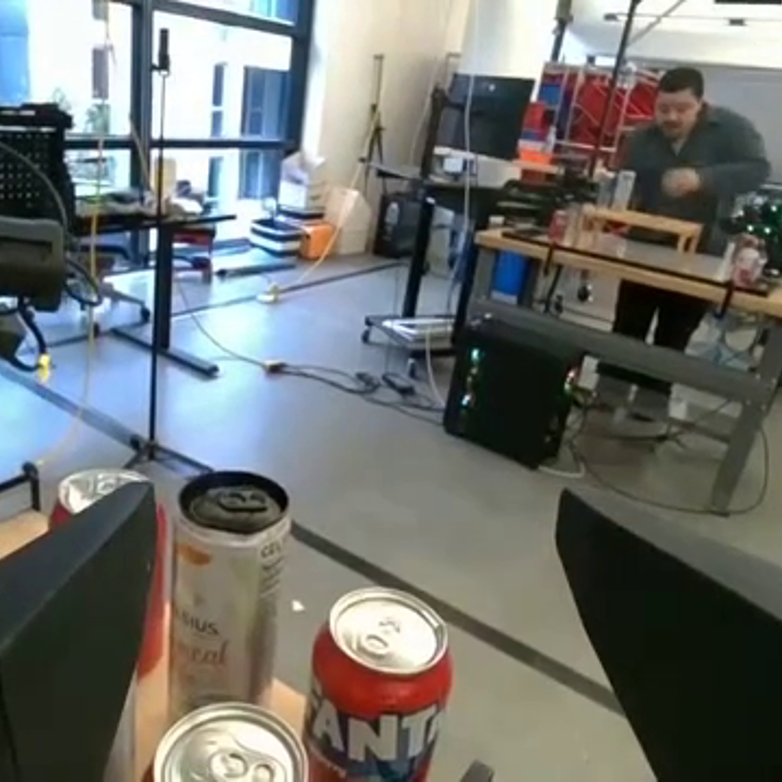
**If I stand where the camera is, which way do I move my hand to go from the red can at 379,676 to the white can at 235,502, right or left?**
left

**If something struck the white can at 235,502 on its right as seen in the photo, would the white can at 235,502 move toward the edge or the middle of the frame?**
the edge

**If the items were listed from top to bottom as they appear in the image, would the white can at 235,502 come after the red can at 379,676?**
no

**If y counts upward from the bottom of the image, does min(y of the white can at 235,502, y of the red can at 379,676) equal the y of the white can at 235,502?**
no

